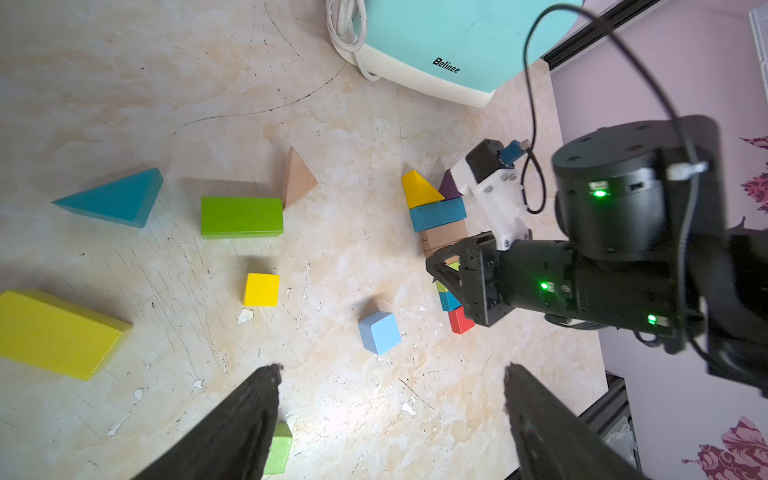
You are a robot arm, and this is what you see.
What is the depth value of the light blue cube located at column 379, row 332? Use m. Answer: 0.269 metres
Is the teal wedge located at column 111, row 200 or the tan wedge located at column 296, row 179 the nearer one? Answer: the teal wedge
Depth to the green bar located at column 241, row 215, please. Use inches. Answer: 8.6 inches
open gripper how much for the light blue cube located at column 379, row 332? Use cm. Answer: 4.0 centimetres
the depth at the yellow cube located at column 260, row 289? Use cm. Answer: 22.2 centimetres
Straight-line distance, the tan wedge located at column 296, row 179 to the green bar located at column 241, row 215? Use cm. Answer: 5.6 centimetres
